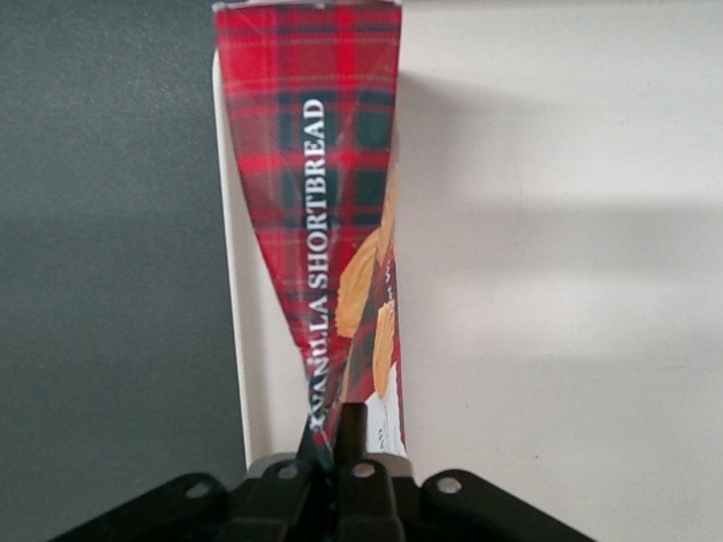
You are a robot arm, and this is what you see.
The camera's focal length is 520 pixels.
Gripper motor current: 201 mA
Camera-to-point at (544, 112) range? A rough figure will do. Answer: 21 cm
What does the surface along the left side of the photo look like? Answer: A plain dark grey surface
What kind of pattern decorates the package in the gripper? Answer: A red and green tartan plaid
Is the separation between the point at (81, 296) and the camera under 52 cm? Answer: Yes
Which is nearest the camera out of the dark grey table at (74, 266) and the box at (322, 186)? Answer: The box
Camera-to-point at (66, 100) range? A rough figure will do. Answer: 22 cm
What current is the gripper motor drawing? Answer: 201 mA
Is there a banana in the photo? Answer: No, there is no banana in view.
